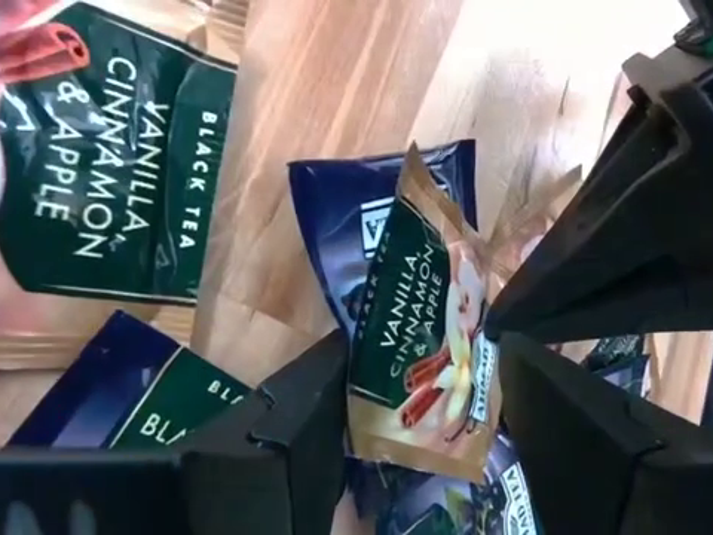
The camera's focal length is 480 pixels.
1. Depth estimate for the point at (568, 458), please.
I'd say 7.2cm.
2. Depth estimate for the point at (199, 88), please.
I'd say 8.4cm.
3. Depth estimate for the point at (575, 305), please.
I'd say 11.9cm.
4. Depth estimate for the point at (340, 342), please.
I'd say 9.6cm.
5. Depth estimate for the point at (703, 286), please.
I'd say 10.3cm.
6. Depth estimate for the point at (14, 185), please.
I'd say 6.9cm.
